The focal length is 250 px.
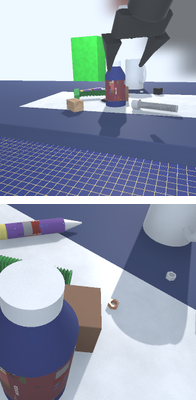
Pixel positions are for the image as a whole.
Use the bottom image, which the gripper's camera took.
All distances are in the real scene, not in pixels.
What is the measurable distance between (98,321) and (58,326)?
0.241 ft

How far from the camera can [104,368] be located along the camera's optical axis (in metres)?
0.21

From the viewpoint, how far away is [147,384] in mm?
209

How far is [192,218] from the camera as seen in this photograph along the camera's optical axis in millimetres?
305

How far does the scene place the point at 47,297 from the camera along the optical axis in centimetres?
10.3

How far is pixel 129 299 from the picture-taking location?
0.26 m

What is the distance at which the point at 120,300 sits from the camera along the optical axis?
10.28 inches

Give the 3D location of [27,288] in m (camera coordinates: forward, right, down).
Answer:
(0.104, -0.031, -0.006)

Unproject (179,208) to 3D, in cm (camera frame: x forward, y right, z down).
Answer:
(29.6, 9.2, -10.7)

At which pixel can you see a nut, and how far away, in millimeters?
[113, 302], 255 millimeters

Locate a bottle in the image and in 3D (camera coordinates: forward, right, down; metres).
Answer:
(32,334), at (0.110, -0.030, 0.015)

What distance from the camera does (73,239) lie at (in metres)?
0.31

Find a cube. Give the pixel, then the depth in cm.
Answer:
[85, 314], 19.0 cm

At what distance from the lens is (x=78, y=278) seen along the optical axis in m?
0.27

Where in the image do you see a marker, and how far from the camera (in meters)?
[34, 227], 0.288 meters
